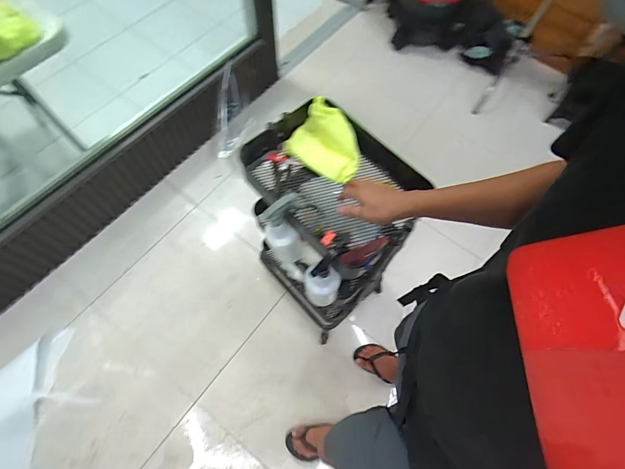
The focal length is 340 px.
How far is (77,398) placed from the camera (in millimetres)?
1251

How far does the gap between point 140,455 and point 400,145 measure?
5.638 feet

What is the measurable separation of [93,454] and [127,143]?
1.16m

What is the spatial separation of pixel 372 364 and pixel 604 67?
168.8 centimetres

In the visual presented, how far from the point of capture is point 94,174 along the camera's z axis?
138.7 cm

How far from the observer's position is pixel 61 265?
56.54 inches

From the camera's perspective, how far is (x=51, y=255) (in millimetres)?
1387

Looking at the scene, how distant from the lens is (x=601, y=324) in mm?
104

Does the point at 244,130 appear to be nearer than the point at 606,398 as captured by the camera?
No

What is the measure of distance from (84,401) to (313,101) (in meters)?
1.33

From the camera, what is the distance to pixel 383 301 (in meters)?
1.50

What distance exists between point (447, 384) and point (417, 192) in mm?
305

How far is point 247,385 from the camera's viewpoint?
4.328 feet

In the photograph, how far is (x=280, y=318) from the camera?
1.40 meters

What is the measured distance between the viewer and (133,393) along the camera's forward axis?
51.31 inches

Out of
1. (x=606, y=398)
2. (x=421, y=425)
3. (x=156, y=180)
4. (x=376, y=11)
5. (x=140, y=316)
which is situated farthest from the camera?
(x=376, y=11)

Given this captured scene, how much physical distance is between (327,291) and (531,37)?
177.7cm

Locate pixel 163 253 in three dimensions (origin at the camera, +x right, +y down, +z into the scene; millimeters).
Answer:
(-672, 86, 1534)

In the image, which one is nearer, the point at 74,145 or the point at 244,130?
the point at 74,145

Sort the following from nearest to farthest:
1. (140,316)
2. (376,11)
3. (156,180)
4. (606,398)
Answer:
(606,398), (140,316), (156,180), (376,11)

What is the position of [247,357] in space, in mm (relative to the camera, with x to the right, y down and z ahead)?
(-260, 491, 1355)

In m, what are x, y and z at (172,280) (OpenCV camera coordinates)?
(-0.622, 0.203, 1.510)

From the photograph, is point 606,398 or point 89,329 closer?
point 606,398
